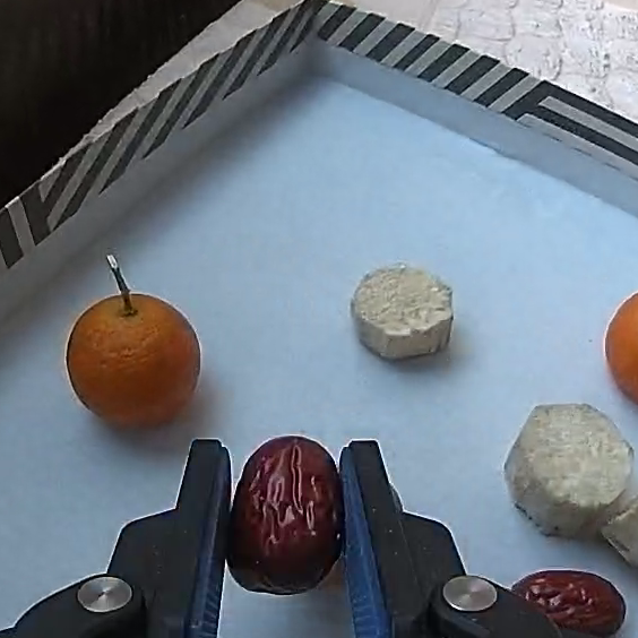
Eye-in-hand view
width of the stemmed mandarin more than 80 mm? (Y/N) N
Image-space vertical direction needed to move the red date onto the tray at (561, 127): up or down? Up
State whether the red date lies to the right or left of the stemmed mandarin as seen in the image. Right
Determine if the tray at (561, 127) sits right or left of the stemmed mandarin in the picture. Right
